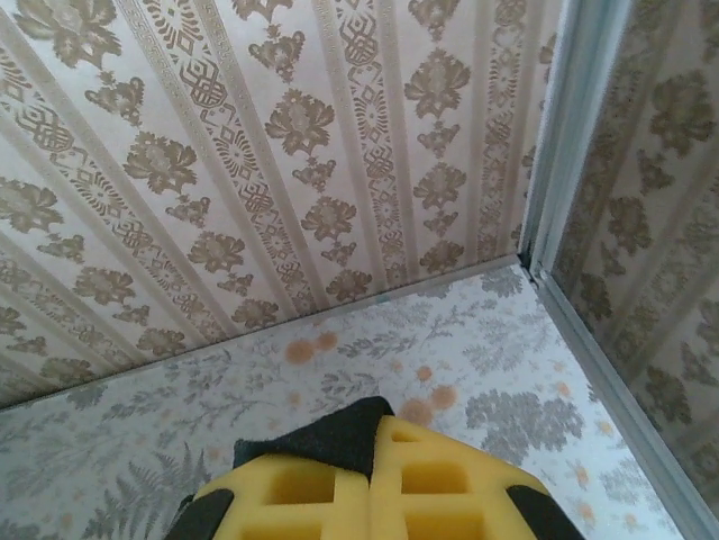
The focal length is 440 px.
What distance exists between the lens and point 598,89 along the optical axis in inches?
17.31

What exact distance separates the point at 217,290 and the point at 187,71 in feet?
0.95

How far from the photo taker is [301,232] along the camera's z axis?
0.54 metres

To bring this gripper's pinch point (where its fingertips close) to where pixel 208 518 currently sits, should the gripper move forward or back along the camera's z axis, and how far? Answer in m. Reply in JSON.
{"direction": "back", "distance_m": 0.036}

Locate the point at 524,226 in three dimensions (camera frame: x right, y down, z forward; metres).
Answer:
(0.234, -0.062, 0.636)

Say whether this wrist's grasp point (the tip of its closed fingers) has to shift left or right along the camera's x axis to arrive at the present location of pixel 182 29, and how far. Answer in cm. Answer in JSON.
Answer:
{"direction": "left", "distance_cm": 14.3}

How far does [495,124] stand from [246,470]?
0.49m

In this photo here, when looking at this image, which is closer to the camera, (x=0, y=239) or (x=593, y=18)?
(x=593, y=18)

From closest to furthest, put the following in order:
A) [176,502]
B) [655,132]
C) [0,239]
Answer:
[655,132]
[0,239]
[176,502]

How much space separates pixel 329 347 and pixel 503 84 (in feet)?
1.27

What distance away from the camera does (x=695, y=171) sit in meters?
0.36

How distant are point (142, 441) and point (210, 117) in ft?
1.39

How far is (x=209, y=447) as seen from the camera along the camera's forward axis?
54.5cm

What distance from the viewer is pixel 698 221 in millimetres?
372

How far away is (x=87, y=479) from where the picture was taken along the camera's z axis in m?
0.54

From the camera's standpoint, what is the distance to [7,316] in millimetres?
521

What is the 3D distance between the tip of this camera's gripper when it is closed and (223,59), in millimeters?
366

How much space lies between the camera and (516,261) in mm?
649

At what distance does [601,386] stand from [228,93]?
1.699 feet

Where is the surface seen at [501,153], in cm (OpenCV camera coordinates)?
(16.6, -13.9, 52.3)

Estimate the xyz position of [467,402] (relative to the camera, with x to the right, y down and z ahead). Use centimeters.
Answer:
(12.8, 16.1, 53.1)

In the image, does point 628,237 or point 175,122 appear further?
point 628,237

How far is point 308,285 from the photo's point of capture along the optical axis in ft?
2.02

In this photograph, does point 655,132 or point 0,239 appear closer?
point 655,132

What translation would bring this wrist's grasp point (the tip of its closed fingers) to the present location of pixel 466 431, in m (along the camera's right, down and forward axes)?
(0.120, 0.153, 0.418)

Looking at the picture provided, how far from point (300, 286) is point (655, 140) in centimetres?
43.8

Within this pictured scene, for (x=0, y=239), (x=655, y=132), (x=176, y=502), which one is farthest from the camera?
(x=176, y=502)
